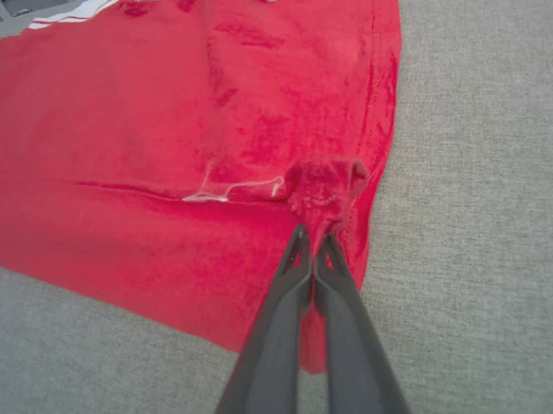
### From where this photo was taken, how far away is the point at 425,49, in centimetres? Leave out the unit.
16.7

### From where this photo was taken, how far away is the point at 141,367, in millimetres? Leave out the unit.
140

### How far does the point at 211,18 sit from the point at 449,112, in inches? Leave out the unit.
6.5

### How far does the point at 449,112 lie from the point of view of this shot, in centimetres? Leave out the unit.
14.4

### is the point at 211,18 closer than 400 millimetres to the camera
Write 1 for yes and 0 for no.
1

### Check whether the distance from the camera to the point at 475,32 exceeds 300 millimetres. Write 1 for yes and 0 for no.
0

